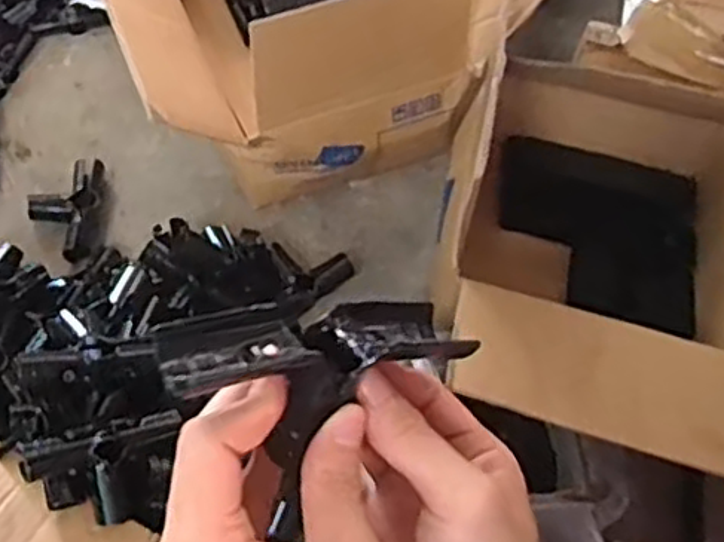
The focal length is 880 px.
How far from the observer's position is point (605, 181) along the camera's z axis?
3.616 ft

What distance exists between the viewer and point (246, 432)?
30.6 cm

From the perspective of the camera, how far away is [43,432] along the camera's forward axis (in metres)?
0.69

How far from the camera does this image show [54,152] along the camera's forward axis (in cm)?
109.0

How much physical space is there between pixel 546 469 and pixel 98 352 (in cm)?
44.7

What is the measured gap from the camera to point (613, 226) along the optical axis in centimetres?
107.5

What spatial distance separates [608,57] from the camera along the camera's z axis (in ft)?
3.52

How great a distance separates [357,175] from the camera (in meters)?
1.06

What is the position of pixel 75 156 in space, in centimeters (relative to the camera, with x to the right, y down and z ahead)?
(-37.3, -14.9, 109.8)

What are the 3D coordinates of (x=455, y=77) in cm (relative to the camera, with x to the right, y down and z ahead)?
(10.6, -23.1, 106.1)

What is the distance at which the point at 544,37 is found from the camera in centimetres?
132.4

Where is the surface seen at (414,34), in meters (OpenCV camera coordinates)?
(0.053, -0.261, 0.974)

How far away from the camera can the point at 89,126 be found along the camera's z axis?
3.664ft

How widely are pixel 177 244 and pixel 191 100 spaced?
0.507ft

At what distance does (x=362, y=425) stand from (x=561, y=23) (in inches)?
43.50
